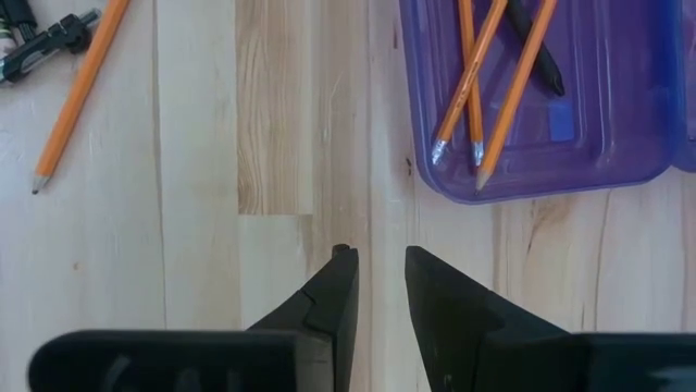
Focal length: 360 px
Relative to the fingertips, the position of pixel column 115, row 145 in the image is higher.
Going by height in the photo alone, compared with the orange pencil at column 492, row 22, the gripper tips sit lower.
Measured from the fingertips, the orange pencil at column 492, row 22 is 16 centimetres away.
